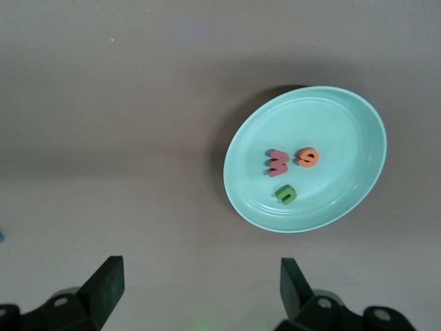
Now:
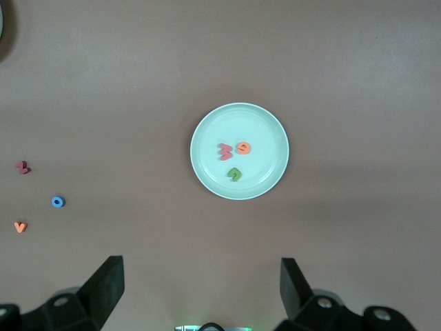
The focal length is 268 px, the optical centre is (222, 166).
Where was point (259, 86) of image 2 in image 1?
[354, 51]
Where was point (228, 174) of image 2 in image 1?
[276, 195]
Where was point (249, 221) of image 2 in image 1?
[295, 250]
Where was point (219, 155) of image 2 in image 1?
[266, 167]
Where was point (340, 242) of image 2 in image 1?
[404, 268]
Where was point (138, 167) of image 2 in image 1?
[126, 185]
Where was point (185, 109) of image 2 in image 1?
[213, 90]
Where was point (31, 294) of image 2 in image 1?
out of view
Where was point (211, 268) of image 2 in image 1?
[234, 302]
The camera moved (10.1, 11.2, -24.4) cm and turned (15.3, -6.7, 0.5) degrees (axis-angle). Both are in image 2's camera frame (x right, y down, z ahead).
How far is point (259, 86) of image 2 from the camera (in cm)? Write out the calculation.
Same point in image 1: (354, 51)
Lens distortion: small
With the camera's turn undone = (354, 51) rotated by (-15.3, 6.7, -0.5) degrees = (383, 123)
Disparity in x = 383 - 259 = 124 px
Pixels from centre = 383 - 222 = 161 px
Depth = (focal length * move right - pixels from centre * move ahead) / disparity = (268 * 10.1 - 161 * (-24.4)) / 124 = (2706.8 - (-3928.4)) / 124 = 6635.2 / 124 = 53.5 cm
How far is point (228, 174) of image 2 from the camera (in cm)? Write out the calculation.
Same point in image 1: (276, 195)
Lens distortion: small
With the camera's turn undone = (276, 195) rotated by (-15.3, 6.7, -0.5) degrees = (315, 273)
Disparity in y = 273 - 174 = 99 px
Pixels from centre = 273 - 166 = 107 px
Depth = (focal length * move down - pixels from centre * move ahead) / disparity = (268 * 11.2 - 107 * (-24.4)) / 99 = (3001.6 - (-2610.8)) / 99 = 5612.4 / 99 = 56.7 cm
